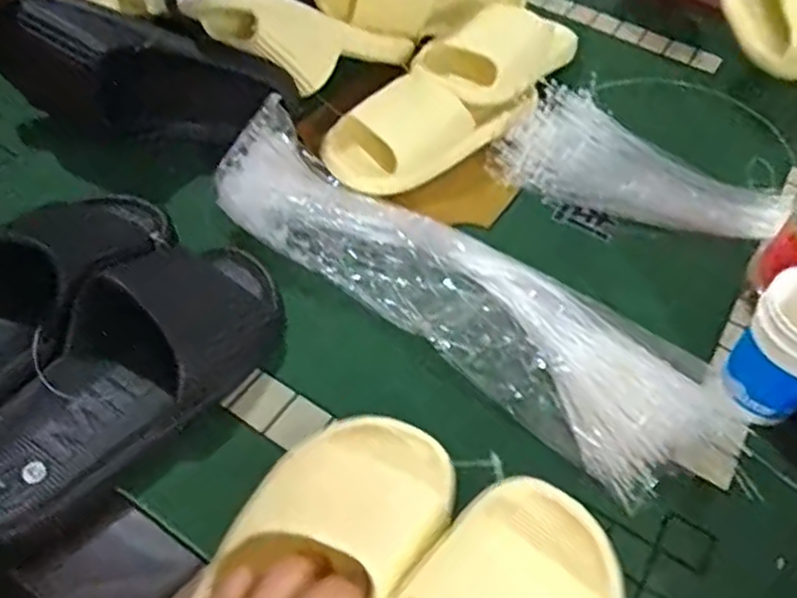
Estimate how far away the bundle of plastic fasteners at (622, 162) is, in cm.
66.5
